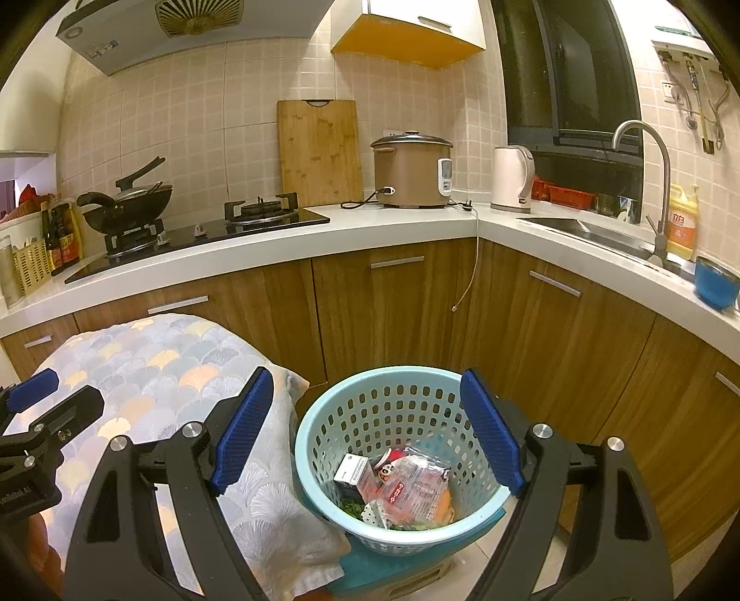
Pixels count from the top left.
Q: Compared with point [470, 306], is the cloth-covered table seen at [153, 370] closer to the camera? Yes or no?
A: yes
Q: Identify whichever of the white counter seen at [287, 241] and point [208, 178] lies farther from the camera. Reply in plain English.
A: In this photo, of the white counter seen at [287, 241] and point [208, 178], the more distant one is point [208, 178].
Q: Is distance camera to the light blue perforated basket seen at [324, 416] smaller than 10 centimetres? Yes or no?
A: no
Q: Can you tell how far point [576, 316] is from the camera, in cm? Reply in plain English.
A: From where the picture was taken, point [576, 316] is about 48.6 centimetres away.
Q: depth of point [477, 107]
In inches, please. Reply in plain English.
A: The estimated depth of point [477, 107] from the camera is 38.5 inches.
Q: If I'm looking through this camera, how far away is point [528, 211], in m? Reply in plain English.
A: From the viewpoint of this photo, point [528, 211] is 0.876 metres away.
